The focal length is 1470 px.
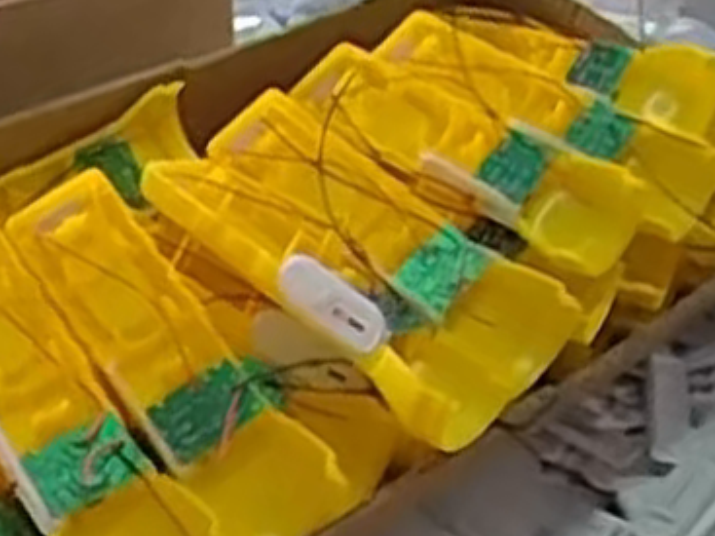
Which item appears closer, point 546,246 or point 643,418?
point 546,246

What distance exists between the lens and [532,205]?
2.051ft

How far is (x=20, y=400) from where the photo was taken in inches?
19.43

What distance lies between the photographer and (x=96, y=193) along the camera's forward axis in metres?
0.547

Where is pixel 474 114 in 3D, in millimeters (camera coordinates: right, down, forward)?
(52, -68, 652)

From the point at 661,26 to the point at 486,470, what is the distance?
0.409 metres

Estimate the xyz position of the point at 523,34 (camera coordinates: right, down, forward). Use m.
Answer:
(0.082, -0.115, 0.722)

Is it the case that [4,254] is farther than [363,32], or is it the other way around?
[363,32]

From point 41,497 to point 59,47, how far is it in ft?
1.058

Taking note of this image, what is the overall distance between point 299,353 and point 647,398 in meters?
0.216

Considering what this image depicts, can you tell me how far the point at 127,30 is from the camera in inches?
29.39

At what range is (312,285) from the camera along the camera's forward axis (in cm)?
54.5

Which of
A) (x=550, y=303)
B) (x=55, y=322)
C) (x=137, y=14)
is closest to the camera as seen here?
(x=55, y=322)

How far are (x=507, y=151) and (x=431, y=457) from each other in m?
0.163

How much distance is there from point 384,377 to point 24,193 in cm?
18.7

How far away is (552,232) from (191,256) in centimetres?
15.1

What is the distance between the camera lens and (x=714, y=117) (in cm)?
70.4

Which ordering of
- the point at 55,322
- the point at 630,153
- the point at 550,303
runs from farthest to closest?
1. the point at 630,153
2. the point at 550,303
3. the point at 55,322

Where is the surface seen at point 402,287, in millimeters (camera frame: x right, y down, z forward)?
(17, 8, 570)

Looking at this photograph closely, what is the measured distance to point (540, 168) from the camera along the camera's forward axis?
633 mm

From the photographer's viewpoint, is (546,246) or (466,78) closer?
(546,246)

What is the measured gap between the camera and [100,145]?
0.626m

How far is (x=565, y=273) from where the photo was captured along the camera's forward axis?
0.608 metres
